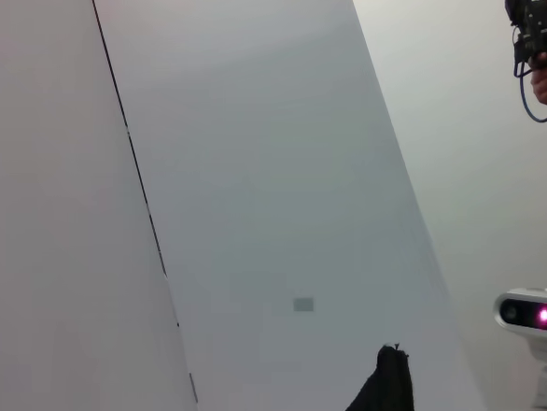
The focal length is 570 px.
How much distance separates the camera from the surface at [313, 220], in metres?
~0.860 metres
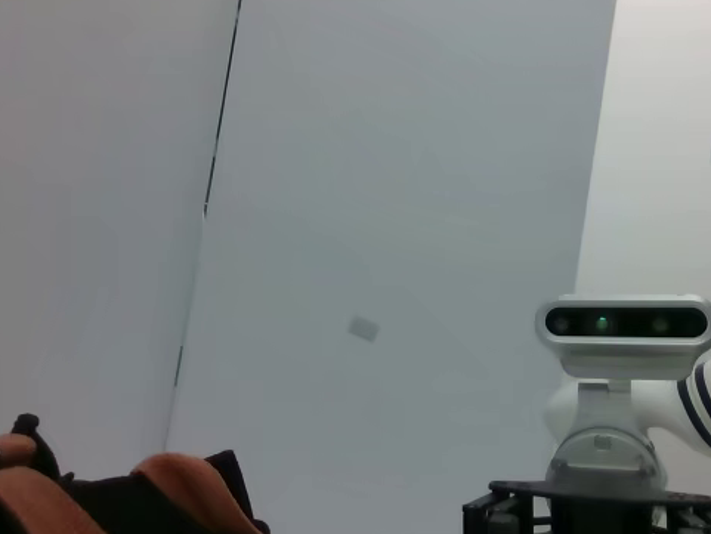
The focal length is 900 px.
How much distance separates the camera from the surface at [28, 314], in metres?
~0.742 metres
